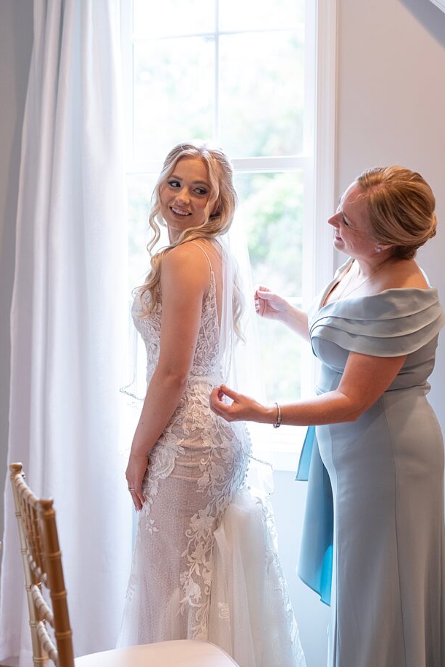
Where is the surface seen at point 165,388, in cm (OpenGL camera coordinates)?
(-15, -14, -185)

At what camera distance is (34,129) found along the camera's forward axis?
254cm

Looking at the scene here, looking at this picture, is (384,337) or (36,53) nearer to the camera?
(384,337)

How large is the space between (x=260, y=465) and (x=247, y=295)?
505mm

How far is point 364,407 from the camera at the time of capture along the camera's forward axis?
5.73 ft

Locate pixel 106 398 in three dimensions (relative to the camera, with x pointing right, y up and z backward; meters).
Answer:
(-0.40, -0.23, -2.47)

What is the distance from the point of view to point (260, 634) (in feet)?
6.13

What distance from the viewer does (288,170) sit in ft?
8.23

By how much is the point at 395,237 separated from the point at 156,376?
0.70 meters

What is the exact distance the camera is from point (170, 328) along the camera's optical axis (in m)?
1.84

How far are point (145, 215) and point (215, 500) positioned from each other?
124cm

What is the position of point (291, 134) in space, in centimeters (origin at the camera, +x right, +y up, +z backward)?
(24, 70, -254)

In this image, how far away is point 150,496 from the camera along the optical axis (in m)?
1.90

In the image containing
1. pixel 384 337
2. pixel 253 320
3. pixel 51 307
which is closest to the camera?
pixel 384 337

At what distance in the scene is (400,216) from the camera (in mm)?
1731

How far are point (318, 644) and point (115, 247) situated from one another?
5.07 ft

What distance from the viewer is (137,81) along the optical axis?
8.81ft

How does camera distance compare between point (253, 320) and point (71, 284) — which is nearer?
point (253, 320)

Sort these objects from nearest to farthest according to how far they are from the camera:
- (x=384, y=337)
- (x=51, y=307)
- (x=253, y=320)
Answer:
(x=384, y=337), (x=253, y=320), (x=51, y=307)

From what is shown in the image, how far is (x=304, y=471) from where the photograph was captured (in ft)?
7.02

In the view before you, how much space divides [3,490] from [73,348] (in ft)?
2.24

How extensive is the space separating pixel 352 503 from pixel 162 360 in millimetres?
620

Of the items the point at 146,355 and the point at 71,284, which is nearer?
the point at 146,355
